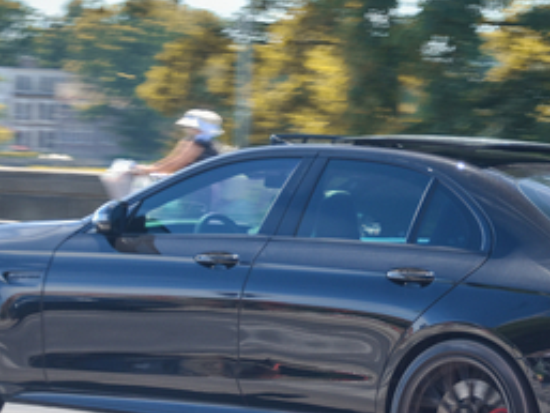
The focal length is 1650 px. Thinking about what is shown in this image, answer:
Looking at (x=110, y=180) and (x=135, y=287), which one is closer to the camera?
(x=135, y=287)

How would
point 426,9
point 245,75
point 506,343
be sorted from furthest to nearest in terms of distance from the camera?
point 426,9, point 245,75, point 506,343

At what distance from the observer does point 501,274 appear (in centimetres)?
669

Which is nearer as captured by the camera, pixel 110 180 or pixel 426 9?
pixel 110 180

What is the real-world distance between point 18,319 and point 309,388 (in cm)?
167

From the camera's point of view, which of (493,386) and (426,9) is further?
(426,9)

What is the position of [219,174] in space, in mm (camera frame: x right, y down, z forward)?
(-259, -150, 7735)

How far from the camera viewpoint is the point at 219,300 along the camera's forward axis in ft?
24.2

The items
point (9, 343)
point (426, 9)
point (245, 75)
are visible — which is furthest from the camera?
point (426, 9)

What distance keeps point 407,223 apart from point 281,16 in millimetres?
14748

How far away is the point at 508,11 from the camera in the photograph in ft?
57.8

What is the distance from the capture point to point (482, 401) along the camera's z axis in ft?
21.9

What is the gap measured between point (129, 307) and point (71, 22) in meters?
18.9

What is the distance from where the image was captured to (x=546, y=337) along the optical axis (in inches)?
255

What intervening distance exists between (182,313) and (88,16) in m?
17.0

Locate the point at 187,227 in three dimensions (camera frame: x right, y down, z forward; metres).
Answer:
(-0.41, 0.10, 7.71)

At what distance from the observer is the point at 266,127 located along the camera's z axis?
77.4ft

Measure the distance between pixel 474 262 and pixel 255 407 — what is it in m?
1.21

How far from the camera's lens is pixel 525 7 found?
17.4 metres

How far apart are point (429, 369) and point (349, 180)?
1.02 meters

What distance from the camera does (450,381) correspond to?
22.2 ft

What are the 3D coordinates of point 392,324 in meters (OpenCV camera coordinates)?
(0.49, 0.49, 6.88)

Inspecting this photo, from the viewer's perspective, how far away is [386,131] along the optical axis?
752 inches
